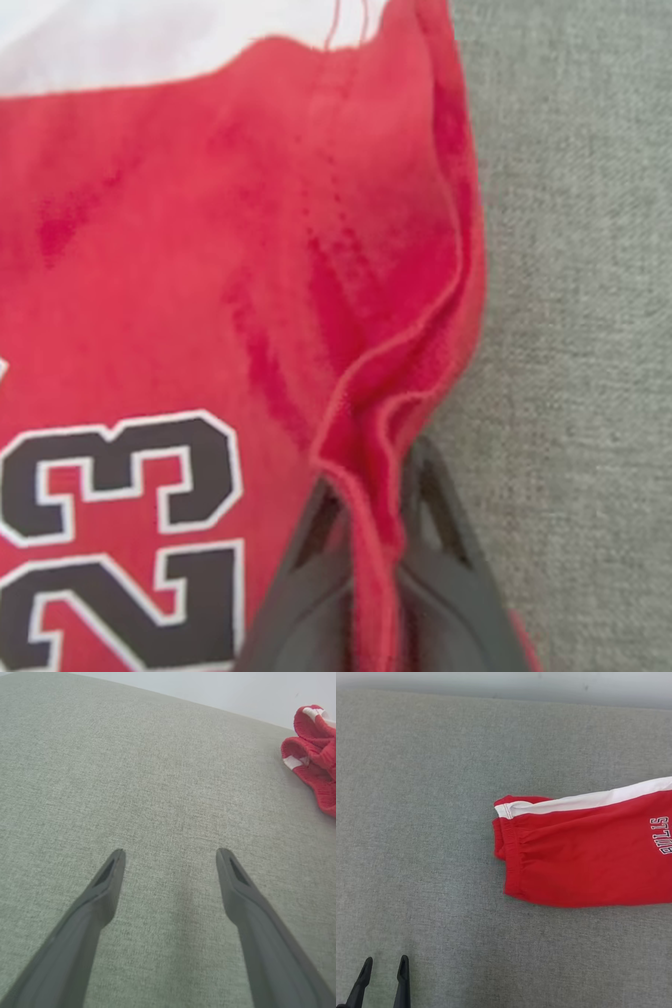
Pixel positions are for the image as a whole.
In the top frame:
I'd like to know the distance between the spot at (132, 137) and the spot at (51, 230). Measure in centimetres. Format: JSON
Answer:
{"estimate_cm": 1.9}
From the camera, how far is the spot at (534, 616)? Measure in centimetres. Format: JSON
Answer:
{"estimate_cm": 9.4}
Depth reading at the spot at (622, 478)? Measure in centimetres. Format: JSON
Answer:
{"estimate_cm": 10.0}
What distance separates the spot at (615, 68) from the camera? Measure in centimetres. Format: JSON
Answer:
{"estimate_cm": 12.7}
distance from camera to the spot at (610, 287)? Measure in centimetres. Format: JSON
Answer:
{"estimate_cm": 11.1}
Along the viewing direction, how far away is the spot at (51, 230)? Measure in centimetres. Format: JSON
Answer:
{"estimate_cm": 11.7}
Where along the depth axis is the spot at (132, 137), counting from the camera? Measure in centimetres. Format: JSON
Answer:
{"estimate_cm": 12.2}
